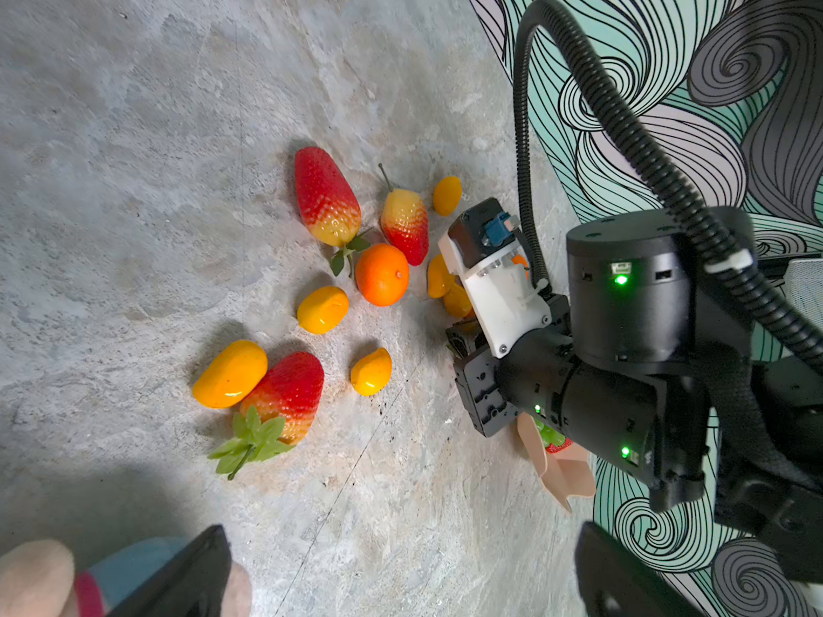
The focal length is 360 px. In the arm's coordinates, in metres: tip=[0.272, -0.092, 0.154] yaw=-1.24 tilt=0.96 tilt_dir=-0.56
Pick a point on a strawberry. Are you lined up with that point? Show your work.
Strawberry: pixel (402, 221)
Spot straight below the gripper: (199, 446)
Offset right in the image ≈ 0.128 m
Offset up in the image ≈ 0.142 m
Image right, in the arm's axes = (cos(yaw), sin(yaw)) = (cos(-1.24), sin(-1.24)) = (0.325, -0.946)
Image up, in the arm's axes = (-sin(yaw), cos(yaw)) = (0.946, 0.325)
Move = offset right × image right + offset up × image up = 0.128 × (0.325, -0.946) + 0.142 × (0.946, 0.325) = (0.176, -0.075) m
Target = tip + move = (0.272, -0.092) + (0.176, -0.075) = (0.448, -0.167) m
Length of the move = √(0.176² + (-0.075)²) = 0.191 m
Lined up (within 0.02 m)? 0.191 ≥ 0.02, so no
